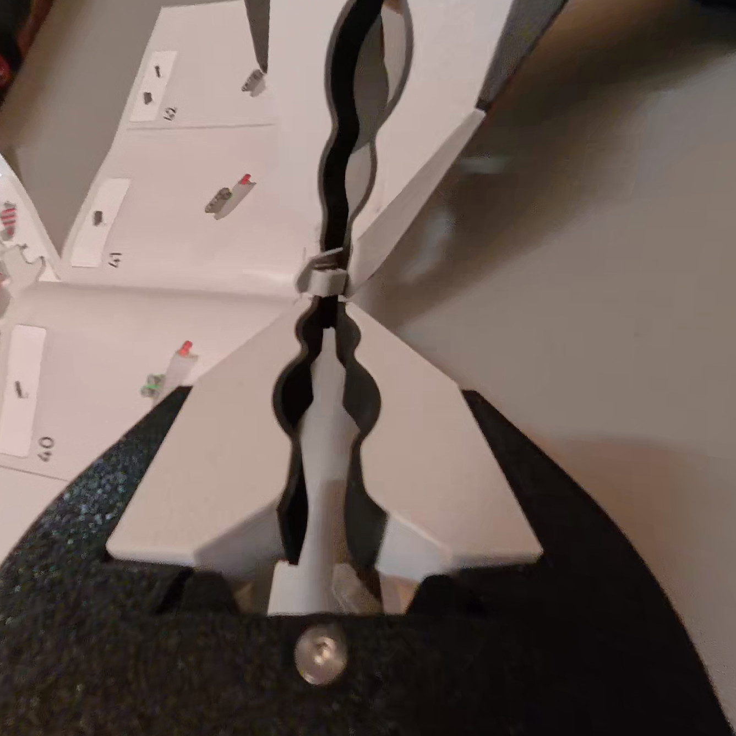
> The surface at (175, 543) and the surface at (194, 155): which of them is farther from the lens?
The surface at (194, 155)
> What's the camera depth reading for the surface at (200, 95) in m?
About 0.230 meters
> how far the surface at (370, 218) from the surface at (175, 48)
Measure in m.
About 0.221 meters
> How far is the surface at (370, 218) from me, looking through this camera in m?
About 0.125 meters
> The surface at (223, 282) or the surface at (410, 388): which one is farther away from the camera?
The surface at (223, 282)
